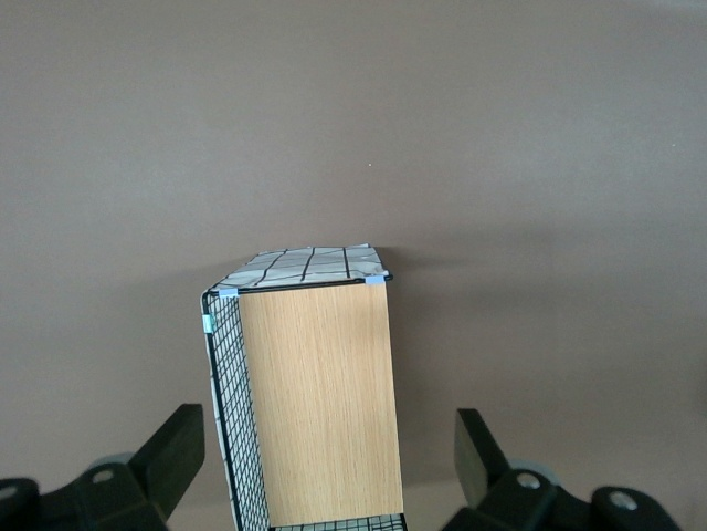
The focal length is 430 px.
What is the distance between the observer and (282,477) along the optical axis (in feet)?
1.389

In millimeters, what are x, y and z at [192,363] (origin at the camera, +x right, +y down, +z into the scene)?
(-225, 126, 586)

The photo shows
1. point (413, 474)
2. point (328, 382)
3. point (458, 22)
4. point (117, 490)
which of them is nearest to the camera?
point (117, 490)

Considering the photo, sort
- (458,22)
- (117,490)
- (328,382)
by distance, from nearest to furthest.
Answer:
(117,490)
(328,382)
(458,22)

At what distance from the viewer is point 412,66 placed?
1.765ft

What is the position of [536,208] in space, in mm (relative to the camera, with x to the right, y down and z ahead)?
(240, -84, 570)

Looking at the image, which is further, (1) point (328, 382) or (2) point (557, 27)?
(2) point (557, 27)

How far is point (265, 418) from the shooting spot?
415mm

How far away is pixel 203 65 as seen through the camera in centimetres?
53.1

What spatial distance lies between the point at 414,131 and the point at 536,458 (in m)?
0.522

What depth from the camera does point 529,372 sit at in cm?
60.8

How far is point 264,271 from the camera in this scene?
47.1cm

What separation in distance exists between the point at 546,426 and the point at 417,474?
0.201 metres

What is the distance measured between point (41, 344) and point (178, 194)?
0.280 meters

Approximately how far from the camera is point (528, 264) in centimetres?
58.3

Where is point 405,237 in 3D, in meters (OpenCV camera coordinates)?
(0.066, -0.045, 0.574)

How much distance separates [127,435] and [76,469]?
11.0 centimetres

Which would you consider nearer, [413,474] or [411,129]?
[411,129]

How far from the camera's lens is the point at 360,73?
1.761 feet

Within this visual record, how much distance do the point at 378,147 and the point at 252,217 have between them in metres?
0.187

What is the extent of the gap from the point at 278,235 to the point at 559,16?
451 mm

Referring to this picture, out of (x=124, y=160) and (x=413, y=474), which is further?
(x=413, y=474)

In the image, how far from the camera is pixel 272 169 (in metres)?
0.552
